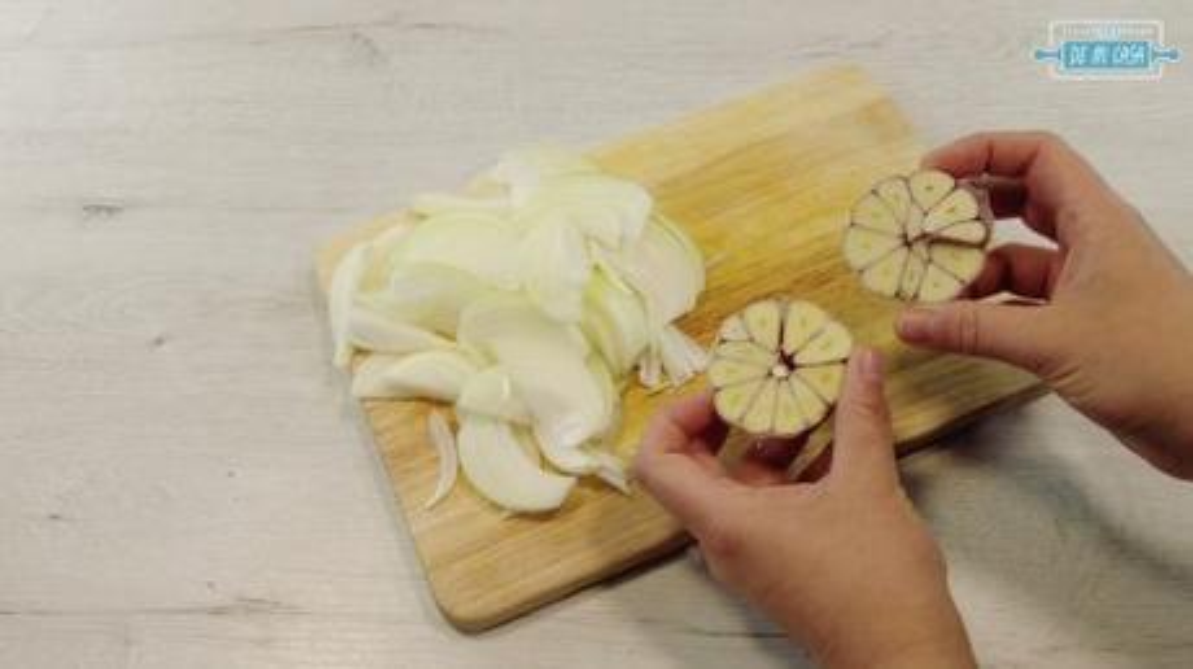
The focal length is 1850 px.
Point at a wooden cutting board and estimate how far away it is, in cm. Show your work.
Location: (750, 250)
Endpoints: (434, 592), (906, 120)
Size in the image = sqrt((906 - 434)^2 + (592 - 120)^2) = 668 px
Actual size ≈ 26.7 cm
Distance = focal length * actual size / size in the image = 1850 * 26.7 / 668 = 73.9 cm
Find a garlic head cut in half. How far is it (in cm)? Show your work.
Location: (919, 237)
Endpoints: (846, 252), (989, 221)
Size in the image = sqrt((989 - 846)^2 + (252 - 221)^2) = 146 px
Actual size ≈ 5.3 cm
Distance = focal length * actual size / size in the image = 1850 * 5.3 / 146 = 67.2 cm
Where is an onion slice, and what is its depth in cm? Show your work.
Location: (413, 377)
Endpoints: (354, 379), (475, 372)
Size in the image = sqrt((475 - 354)^2 + (379 - 372)^2) = 121 px
Actual size ≈ 4.7 cm
Distance = focal length * actual size / size in the image = 1850 * 4.7 / 121 = 71.9 cm
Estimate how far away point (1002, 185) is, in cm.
69.9
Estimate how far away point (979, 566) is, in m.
0.693
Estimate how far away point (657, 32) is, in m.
0.843
